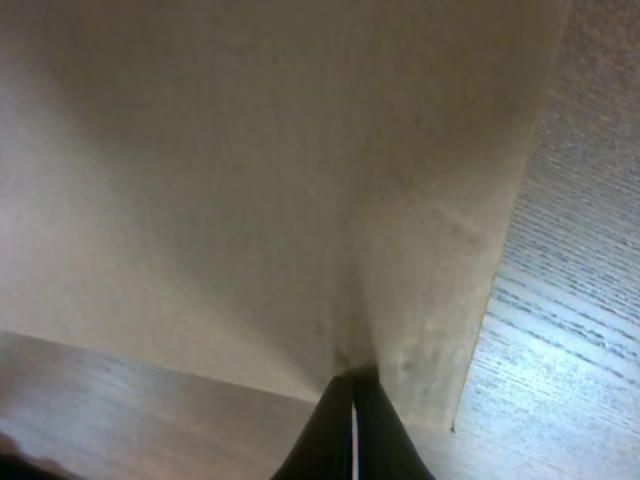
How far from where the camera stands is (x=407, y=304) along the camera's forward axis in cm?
19.9

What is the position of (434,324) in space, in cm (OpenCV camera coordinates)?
(5.4, 4.0, 20.0)

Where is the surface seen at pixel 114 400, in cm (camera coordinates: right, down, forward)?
(-13.9, 10.9, 30.6)

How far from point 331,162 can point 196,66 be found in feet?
0.212

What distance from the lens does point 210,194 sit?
0.200 meters

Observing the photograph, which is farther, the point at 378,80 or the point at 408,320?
the point at 408,320

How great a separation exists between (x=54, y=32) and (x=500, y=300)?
22.0 centimetres

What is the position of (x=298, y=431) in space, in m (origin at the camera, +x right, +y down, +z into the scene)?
(-0.013, 0.118, 0.268)

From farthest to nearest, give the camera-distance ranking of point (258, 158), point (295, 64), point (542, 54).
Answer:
1. point (258, 158)
2. point (295, 64)
3. point (542, 54)

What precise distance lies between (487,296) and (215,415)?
7.53 inches

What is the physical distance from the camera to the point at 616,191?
0.153 m

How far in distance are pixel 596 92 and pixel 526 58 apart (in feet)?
0.090

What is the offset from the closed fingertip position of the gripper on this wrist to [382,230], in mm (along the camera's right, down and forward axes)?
(19, -39, 91)

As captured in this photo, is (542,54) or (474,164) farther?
(474,164)

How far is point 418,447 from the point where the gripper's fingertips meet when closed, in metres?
0.180

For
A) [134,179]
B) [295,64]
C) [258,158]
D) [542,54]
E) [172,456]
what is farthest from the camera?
[172,456]

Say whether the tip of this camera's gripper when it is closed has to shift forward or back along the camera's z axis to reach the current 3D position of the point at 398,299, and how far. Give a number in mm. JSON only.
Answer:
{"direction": "forward", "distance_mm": 105}

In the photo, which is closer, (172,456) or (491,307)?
(491,307)

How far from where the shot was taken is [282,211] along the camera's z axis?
194 mm

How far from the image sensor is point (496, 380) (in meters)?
0.208

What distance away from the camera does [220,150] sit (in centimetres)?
18.8

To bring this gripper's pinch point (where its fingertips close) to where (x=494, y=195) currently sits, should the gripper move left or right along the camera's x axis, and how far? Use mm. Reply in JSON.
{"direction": "right", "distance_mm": 61}

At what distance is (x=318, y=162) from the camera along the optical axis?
17.8cm

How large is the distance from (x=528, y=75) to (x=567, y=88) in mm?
14

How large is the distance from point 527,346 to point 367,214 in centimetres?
9.8

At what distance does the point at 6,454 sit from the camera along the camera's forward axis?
38.4cm

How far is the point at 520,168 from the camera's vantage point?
0.159 m
